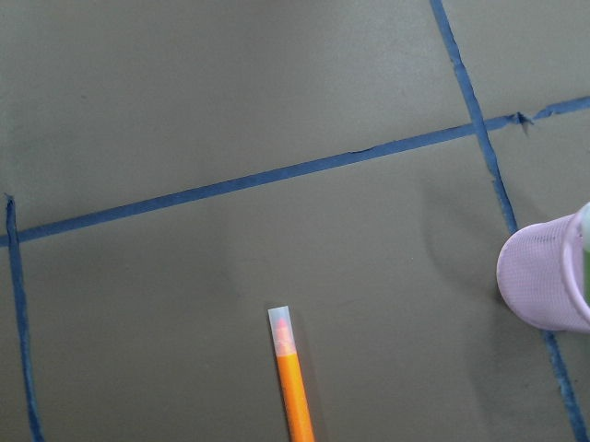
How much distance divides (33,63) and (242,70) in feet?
0.629

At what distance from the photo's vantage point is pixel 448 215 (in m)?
0.346

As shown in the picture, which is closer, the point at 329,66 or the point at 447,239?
the point at 447,239

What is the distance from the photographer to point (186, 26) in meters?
0.386

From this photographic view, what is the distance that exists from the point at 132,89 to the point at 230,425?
0.293m

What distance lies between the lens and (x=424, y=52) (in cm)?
37.1

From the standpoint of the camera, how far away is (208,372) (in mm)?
332

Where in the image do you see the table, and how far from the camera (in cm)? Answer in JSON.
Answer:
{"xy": [184, 91], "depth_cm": 37.5}

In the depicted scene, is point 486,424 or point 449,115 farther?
point 449,115

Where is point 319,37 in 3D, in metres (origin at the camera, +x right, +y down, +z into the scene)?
(0.021, -0.165, 0.378)

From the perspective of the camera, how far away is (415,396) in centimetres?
32.2

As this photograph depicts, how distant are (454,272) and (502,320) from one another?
5.1cm

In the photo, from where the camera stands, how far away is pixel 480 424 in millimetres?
317

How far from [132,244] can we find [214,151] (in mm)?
103

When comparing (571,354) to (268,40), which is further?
(268,40)

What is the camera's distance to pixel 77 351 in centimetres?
34.0

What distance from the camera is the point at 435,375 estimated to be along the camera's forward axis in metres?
0.324

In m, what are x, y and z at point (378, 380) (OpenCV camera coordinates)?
(0.063, 0.120, 0.326)
